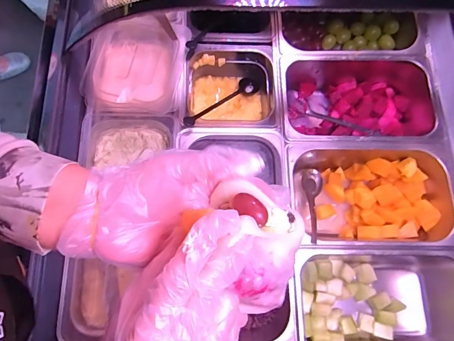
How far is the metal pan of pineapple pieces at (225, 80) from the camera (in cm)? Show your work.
Edges: (188, 88), (273, 88)
True span: about 15.5 cm
Span in the image = 273 - 188 = 85 px
Focal length: about 350 px
Depth = focal length * true span / span in the image = 350 * 15.5 / 85 = 63.8 cm
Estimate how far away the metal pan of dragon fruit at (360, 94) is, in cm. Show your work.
Edges: (287, 98), (432, 98)
True span: about 26.0 cm
Span in the image = 432 - 287 = 145 px
Depth = focal length * true span / span in the image = 350 * 26.0 / 145 = 62.8 cm
